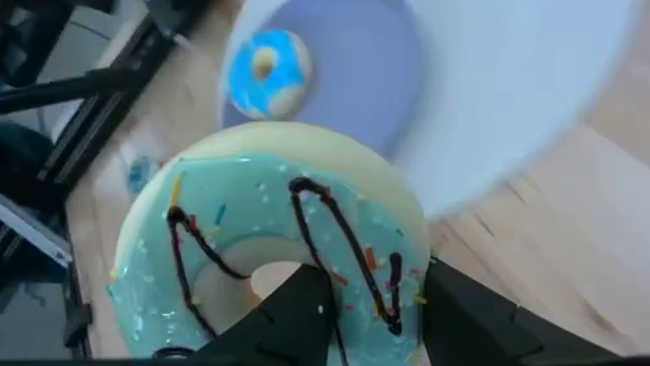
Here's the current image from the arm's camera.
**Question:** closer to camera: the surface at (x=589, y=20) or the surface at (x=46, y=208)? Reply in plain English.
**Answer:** It's the surface at (x=589, y=20).

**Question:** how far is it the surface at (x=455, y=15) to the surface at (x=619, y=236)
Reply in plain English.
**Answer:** Around 0.187 meters, point to point.

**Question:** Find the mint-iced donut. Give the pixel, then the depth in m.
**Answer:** (x=271, y=274), 0.099 meters

